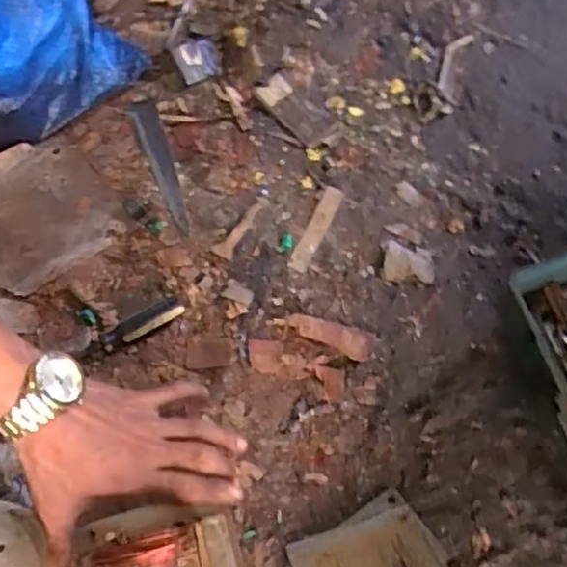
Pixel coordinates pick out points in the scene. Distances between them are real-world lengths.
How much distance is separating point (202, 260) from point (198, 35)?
0.313 metres

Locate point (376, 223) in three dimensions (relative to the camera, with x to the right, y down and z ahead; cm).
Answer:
(10.0, -6.5, 66.6)

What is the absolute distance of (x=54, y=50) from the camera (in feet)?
2.133

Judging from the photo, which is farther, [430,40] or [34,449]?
[430,40]

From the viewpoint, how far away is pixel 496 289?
0.637 metres

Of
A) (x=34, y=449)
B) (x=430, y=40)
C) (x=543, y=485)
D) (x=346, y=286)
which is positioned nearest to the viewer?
(x=34, y=449)

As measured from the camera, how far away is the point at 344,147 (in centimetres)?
71.0

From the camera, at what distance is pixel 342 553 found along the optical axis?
0.520 m

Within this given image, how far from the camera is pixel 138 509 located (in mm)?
495

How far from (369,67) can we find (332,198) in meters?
0.199

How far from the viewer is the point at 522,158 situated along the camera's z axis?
0.704m

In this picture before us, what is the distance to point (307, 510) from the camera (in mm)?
552

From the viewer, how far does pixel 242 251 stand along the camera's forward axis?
25.60 inches

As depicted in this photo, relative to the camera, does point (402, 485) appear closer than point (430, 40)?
Yes

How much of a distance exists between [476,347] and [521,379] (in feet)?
0.165

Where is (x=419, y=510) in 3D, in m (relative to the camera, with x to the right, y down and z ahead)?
(0.121, 0.202, 0.548)

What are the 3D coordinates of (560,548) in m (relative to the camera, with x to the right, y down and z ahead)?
(0.238, 0.228, 0.532)

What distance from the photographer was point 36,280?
62.7 cm

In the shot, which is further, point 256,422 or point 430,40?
point 430,40

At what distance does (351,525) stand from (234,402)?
5.98 inches

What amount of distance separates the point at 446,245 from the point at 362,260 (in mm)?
95

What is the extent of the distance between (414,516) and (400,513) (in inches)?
0.46

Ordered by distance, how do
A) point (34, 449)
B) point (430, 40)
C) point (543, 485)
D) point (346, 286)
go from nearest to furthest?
1. point (34, 449)
2. point (543, 485)
3. point (346, 286)
4. point (430, 40)
